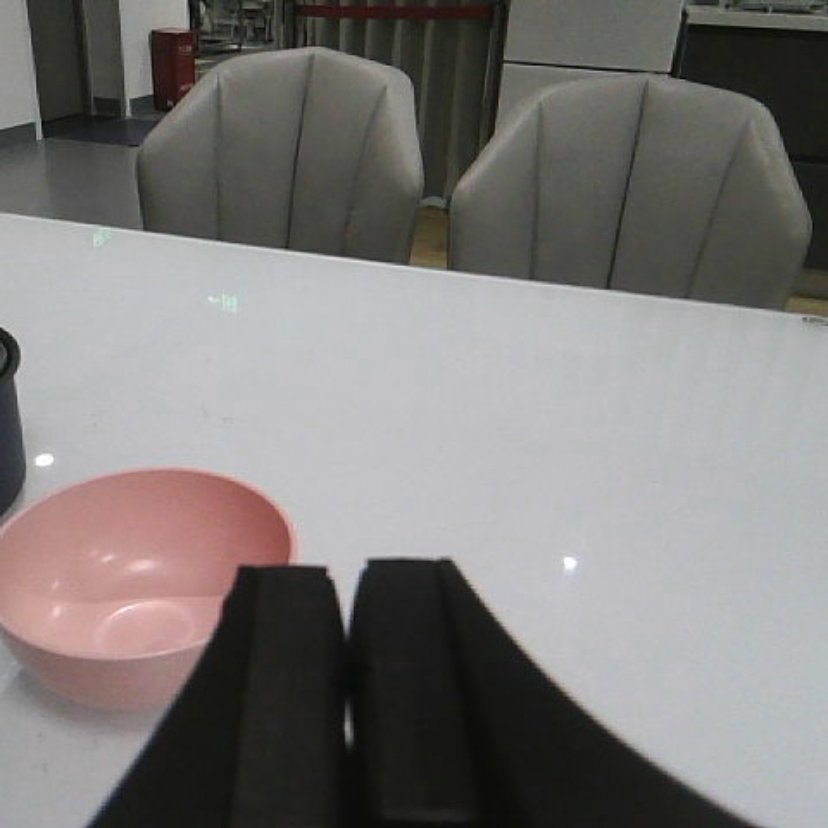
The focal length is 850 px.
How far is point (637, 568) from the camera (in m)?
0.47
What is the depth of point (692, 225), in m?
1.19
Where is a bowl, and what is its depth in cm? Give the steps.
Pixel: (107, 582)
Opposite edges: (33, 675), (208, 473)
Span in the image = √((208 − 33)² + (675 − 473)²) = 267 px
True span ≈ 12.9 cm
Distance = focal length × true span ÷ span in the image = 850 × 12.9 ÷ 267 = 41.1 cm
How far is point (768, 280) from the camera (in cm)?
110.3
